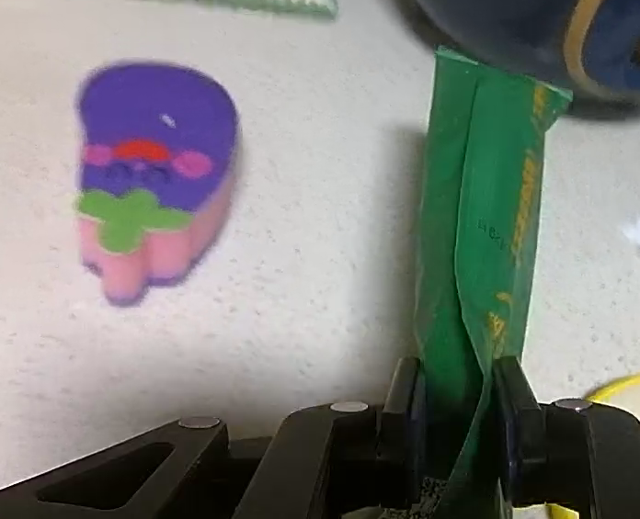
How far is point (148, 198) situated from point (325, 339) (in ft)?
0.274

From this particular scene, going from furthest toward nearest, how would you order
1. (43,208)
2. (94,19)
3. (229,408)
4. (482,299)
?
(94,19) → (43,208) → (229,408) → (482,299)

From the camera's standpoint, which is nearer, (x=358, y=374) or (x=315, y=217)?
(x=358, y=374)

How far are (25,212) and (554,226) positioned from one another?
246 millimetres

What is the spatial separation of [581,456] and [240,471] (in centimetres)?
5.1

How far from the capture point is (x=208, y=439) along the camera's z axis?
0.314 ft

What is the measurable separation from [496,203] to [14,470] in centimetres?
17.2

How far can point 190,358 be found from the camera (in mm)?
242

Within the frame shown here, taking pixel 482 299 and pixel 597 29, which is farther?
pixel 597 29

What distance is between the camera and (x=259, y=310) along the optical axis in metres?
0.262

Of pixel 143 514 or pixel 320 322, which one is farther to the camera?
pixel 320 322

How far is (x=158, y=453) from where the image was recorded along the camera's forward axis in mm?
94

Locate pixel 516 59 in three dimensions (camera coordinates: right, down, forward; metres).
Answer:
(0.105, -0.109, 0.353)

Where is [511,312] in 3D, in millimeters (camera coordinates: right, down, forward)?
(49, 14, 171)

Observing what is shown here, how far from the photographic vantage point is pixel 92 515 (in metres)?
0.075

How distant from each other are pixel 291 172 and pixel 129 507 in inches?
9.82

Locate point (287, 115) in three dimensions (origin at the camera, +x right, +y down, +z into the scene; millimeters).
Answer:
(-17, -72, 343)

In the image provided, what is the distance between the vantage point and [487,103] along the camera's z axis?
0.664 feet

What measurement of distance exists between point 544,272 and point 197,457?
244 millimetres

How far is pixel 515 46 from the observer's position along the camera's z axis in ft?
1.132

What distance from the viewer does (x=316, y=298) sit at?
0.889 feet

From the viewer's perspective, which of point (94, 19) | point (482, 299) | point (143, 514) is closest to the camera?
point (143, 514)

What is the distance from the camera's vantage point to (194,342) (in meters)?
0.248
